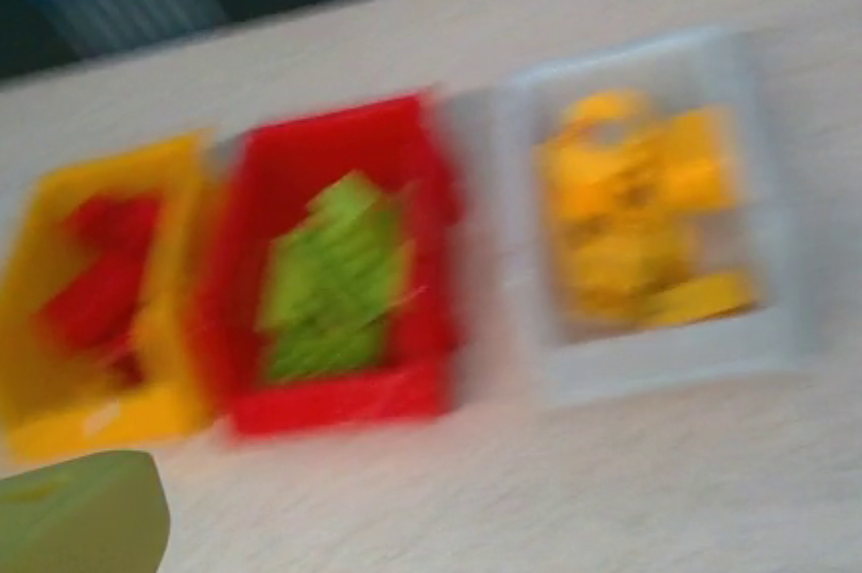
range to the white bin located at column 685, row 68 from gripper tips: 14 in
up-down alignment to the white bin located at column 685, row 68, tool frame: down 2 in
